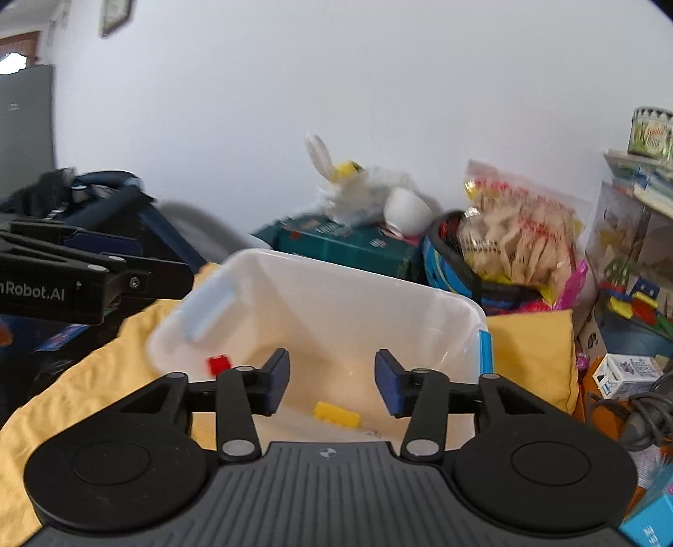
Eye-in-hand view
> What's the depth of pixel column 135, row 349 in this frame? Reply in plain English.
From where the picture was taken, pixel column 135, row 349 is about 353 millimeters away.
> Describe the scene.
A black and grey robot gripper faces a whitish plastic tub on a yellow cloth, with a couple of small coloured blocks inside. Bags, boxes and other household clutter stand around it against a pale wall.
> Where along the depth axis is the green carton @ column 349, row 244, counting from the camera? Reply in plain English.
The depth at the green carton @ column 349, row 244 is 547 millimeters.
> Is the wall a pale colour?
Yes, it is pale.
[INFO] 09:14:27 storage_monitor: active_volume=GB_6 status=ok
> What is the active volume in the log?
The active volume is GB_6.
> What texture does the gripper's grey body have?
It has a ribbed surface with parallel ridges.
